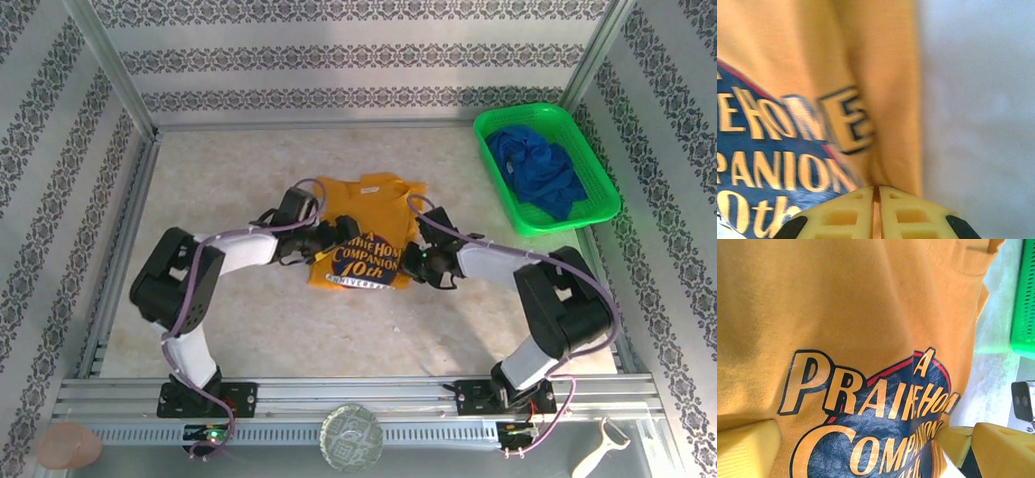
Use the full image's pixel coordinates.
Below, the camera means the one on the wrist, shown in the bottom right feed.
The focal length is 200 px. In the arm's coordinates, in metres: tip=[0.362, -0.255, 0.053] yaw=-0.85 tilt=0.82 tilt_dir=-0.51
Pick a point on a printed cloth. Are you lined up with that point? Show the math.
Printed cloth: at (841, 314)
Spot straight below the gripper: (844, 414)
Offset right in the picture ≈ 0.002 m
Offset up in the picture ≈ 0.055 m
Picture right, in the arm's axes = (cos(yaw), sin(yaw)) = (cos(-0.85), sin(-0.85)) = (0.660, -0.751)
Picture up, in the arm's axes = (-sin(yaw), cos(yaw)) = (0.751, 0.660)
Move = offset right × picture right + offset up × picture up = 0.002 × (0.660, -0.751) + 0.055 × (0.751, 0.660) = (0.043, 0.035) m
Target = tip + move = (0.362, -0.255) + (0.043, 0.035) = (0.405, -0.220) m
Length of the move = √(0.043² + 0.035²) = 0.055 m
Lined up (within 0.02 m)? 0.055 ≥ 0.02, so no
